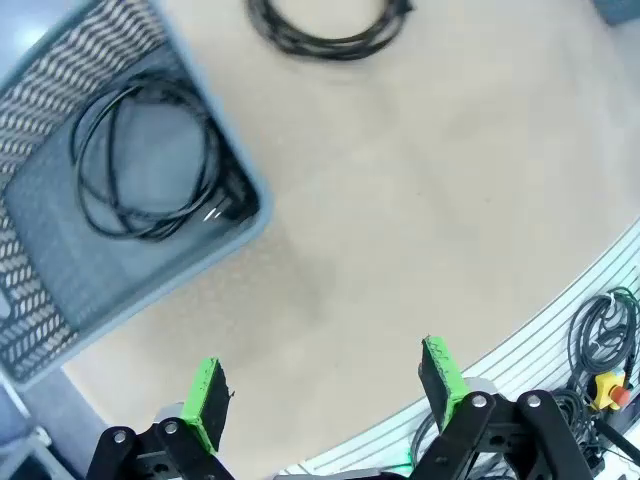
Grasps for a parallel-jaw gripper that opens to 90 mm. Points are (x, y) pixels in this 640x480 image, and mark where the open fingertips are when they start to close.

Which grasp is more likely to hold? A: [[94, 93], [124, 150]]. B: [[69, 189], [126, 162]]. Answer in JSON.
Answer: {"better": "B", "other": "blocked"}

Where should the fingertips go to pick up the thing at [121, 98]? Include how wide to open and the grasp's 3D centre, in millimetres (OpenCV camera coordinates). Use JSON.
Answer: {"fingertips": [[129, 248], [134, 197]], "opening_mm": 51, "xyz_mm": [-187, -21, 327]}

